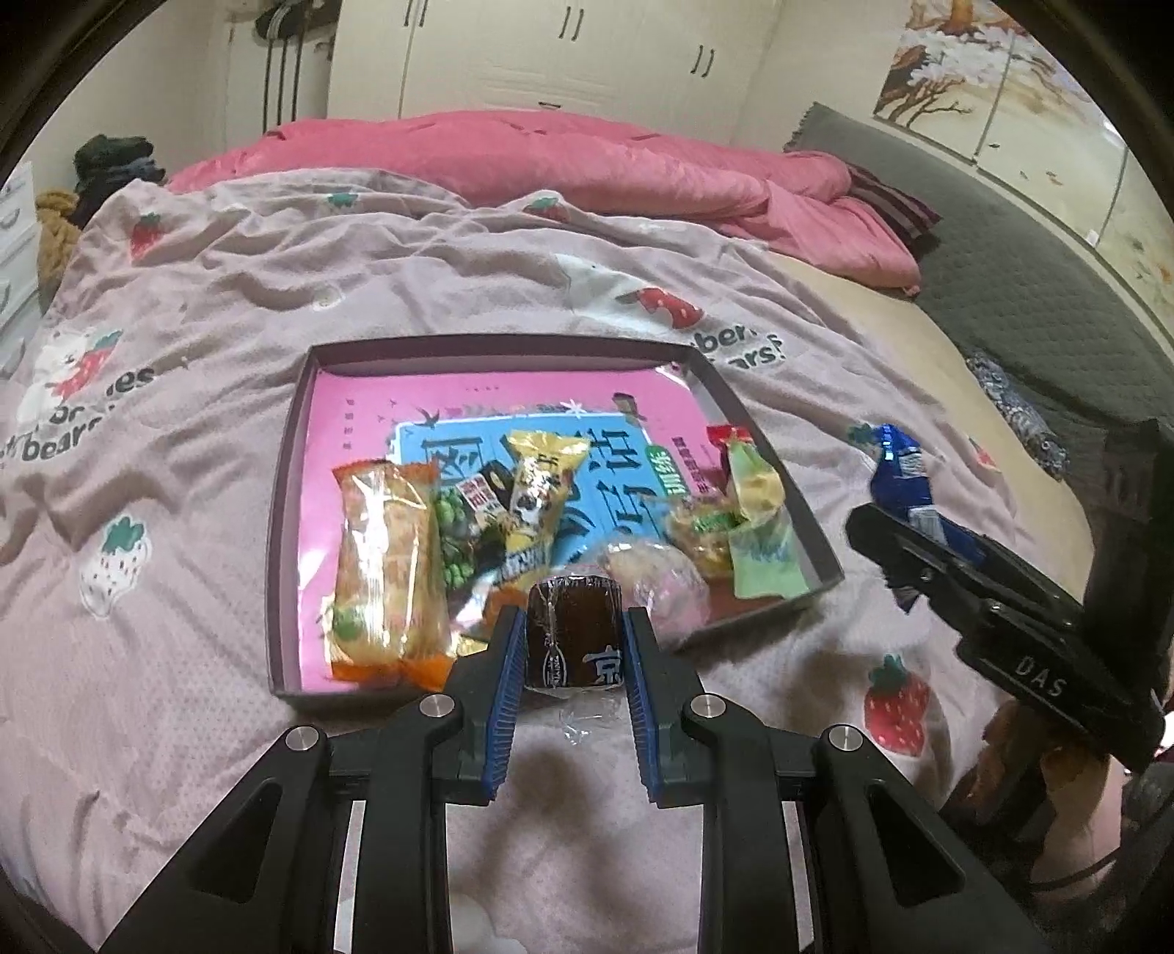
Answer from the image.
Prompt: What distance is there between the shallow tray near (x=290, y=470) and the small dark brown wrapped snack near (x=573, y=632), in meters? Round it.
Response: I get 0.19 m.

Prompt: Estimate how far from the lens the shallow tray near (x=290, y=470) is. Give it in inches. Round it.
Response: It's roughly 8 in from the lens.

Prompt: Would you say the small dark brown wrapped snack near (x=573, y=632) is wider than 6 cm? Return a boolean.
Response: False

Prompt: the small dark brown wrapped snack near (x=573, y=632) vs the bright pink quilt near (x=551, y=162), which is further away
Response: The bright pink quilt sits farther back.

